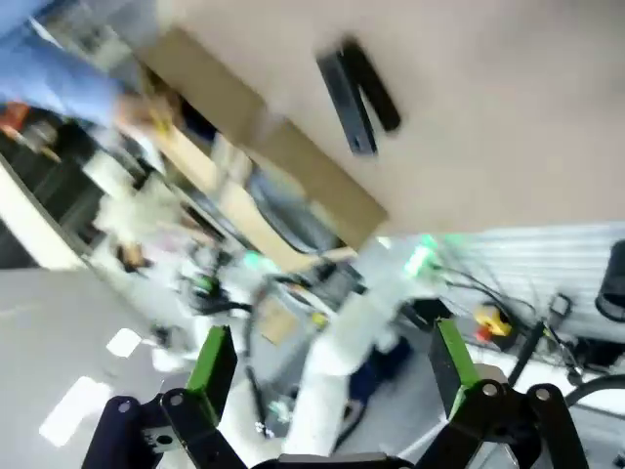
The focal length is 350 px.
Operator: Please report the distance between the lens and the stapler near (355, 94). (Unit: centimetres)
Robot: The depth is 31.5 cm.
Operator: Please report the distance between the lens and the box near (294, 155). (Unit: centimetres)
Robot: The depth is 52.7 cm.
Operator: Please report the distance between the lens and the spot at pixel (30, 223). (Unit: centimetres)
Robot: The depth is 403.6 cm.
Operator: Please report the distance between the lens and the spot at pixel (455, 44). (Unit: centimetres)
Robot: The depth is 24.1 cm.
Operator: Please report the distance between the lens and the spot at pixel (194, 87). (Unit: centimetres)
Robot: The depth is 49.4 cm.
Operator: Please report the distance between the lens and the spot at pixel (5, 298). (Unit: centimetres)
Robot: The depth is 231.4 cm.
